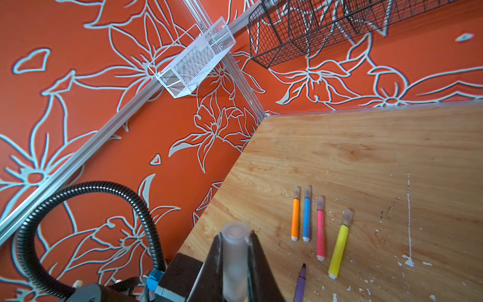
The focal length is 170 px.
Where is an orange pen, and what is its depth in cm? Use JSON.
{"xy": [297, 188], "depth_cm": 48.9}
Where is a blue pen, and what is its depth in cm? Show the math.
Pixel: (306, 237)
Edges: (306, 241), (308, 185)
Size in the image = √((308 − 306)² + (241 − 185)²) = 56 px
True size ≈ 13.6 cm
Depth = focal length × true size ÷ size in the image = 170 × 13.6 ÷ 56 = 41.3 cm
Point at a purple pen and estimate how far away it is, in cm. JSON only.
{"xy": [300, 281], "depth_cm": 34.5}
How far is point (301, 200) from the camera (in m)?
0.46
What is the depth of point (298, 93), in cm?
67.2
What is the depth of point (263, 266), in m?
0.07
